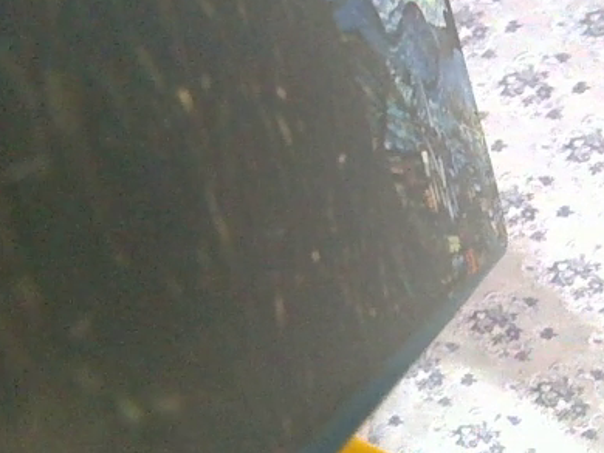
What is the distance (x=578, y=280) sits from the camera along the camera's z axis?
587 mm

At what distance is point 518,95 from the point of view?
608 mm

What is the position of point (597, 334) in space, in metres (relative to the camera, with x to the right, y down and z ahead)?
(0.270, 0.100, 0.582)

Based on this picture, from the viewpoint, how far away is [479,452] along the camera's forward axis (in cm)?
61.4

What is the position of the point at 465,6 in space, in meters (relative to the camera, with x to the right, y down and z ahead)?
(0.162, -0.220, 0.625)

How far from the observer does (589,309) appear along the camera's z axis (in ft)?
1.916

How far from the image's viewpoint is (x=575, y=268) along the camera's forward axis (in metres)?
0.589

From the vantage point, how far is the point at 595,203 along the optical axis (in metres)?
0.584

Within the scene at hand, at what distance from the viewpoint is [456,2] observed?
2.061ft

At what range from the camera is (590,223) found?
1.918 feet

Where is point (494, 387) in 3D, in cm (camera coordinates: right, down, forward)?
(18.7, 15.7, 61.0)

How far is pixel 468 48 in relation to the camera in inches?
24.59

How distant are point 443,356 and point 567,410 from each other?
0.120m
